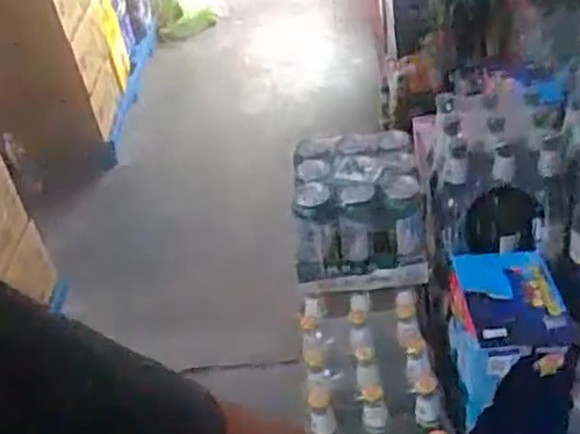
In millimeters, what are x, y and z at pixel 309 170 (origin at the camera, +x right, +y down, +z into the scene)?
(32, -74, 1206)

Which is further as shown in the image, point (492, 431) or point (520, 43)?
point (520, 43)

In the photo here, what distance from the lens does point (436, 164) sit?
3.816ft

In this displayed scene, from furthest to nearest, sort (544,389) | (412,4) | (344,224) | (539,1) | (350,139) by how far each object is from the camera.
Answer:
(412,4)
(539,1)
(350,139)
(344,224)
(544,389)

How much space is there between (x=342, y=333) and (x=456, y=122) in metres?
0.375

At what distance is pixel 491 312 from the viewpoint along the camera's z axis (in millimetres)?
1088

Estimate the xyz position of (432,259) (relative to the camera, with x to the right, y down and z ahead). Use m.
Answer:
(0.220, 0.065, 1.168)

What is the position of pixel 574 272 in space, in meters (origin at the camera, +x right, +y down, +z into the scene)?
(0.450, 0.087, 1.184)

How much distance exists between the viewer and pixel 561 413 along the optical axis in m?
1.026

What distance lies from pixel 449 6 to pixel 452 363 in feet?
5.231

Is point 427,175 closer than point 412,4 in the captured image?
Yes

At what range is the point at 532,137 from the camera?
1125mm

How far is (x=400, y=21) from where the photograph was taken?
2.702 meters

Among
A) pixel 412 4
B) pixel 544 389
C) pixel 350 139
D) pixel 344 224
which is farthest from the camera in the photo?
pixel 412 4

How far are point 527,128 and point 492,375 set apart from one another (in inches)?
14.69

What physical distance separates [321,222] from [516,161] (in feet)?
1.002

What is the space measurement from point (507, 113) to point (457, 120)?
0.258 ft

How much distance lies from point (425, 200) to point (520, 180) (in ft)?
0.477

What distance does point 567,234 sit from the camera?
116.2 cm

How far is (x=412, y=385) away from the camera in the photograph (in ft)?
3.490

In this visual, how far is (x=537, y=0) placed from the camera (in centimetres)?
225.0

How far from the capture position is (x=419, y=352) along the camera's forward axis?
1.114 metres

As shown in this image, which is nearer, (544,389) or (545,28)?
(544,389)
